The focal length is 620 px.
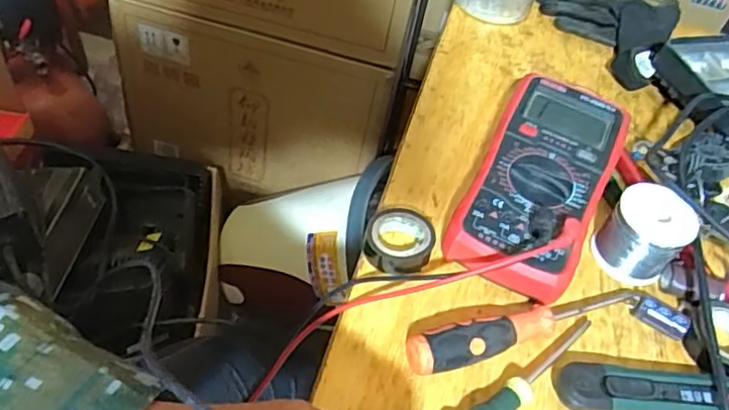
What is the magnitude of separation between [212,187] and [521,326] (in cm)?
63.0

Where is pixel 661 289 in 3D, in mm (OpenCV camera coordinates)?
(210, 60, 438)

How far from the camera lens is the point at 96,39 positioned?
1345mm

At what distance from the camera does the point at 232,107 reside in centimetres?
87.0

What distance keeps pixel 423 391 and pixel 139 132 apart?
2.374ft

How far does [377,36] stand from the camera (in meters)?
0.74

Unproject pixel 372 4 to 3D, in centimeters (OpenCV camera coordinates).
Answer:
(0.9, -22.7, 70.1)

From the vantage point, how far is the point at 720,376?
0.39m

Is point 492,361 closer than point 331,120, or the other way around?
point 492,361

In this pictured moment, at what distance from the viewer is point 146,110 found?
0.91 meters

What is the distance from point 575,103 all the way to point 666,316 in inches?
6.87

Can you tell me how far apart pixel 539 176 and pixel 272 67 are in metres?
0.47

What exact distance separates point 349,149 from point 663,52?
0.44 meters

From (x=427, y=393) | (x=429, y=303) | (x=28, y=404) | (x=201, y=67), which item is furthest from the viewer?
(x=201, y=67)

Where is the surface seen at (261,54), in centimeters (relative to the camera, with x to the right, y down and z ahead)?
(-13.3, -19.4, 79.9)

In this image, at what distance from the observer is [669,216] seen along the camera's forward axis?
0.42 m

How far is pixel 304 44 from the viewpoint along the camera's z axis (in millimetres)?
776

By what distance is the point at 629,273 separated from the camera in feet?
1.45

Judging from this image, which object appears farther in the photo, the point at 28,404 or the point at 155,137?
the point at 155,137

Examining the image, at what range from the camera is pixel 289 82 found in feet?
2.69

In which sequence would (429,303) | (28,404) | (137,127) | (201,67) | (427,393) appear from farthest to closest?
(137,127), (201,67), (429,303), (427,393), (28,404)

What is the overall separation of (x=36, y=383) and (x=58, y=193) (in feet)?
1.82

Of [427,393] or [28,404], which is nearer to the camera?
[28,404]
